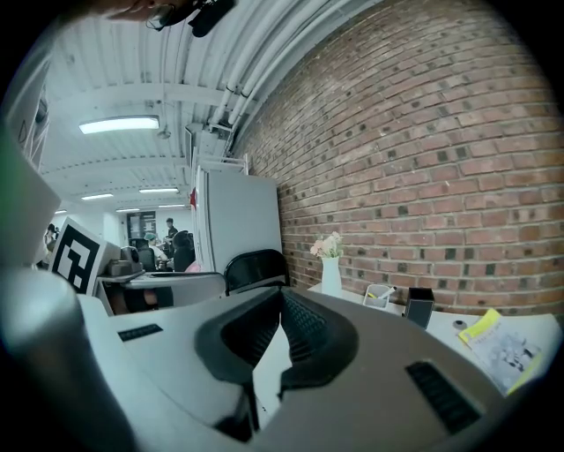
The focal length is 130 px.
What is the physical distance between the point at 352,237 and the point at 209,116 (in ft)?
8.135

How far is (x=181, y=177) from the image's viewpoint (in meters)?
3.132

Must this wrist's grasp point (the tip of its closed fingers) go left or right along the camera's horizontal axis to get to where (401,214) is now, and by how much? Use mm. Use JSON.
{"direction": "right", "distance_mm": 478}

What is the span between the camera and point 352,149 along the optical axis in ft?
1.839

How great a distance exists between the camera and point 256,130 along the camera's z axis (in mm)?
1347

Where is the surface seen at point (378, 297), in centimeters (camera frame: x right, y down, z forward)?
(41.8, 31.8, 46.7)

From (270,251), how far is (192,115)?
2.327m

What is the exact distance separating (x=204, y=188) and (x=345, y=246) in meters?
0.839

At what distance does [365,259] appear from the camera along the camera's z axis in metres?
0.565

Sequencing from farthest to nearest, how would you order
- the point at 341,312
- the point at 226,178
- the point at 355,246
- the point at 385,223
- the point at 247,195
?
the point at 247,195 → the point at 226,178 → the point at 355,246 → the point at 385,223 → the point at 341,312

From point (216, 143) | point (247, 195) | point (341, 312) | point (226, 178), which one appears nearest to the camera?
point (341, 312)

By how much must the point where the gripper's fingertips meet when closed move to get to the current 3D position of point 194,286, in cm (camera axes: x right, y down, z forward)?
(-7.3, 0.3, -0.5)

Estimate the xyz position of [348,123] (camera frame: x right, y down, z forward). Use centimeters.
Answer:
(33.5, -51.9, 54.3)

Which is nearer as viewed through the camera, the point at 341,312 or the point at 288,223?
the point at 341,312

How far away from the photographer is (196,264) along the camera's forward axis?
3.422 feet

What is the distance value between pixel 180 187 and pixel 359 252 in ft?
14.696

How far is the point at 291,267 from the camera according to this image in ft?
3.392

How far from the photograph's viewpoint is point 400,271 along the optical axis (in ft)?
1.417

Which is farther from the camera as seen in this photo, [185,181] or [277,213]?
[185,181]

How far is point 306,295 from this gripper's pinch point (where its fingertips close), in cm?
2.9

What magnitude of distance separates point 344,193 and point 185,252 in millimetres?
1403

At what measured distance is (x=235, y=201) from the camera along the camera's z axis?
2.619 ft

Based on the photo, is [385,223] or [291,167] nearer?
[385,223]

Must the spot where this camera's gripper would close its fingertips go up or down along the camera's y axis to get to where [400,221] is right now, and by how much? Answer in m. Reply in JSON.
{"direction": "up", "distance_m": 0.067}

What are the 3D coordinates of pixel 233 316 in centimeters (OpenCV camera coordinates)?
(-2.7, 5.0, 6.2)

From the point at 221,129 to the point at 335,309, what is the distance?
89.61 inches

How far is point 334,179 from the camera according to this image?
66.7 cm
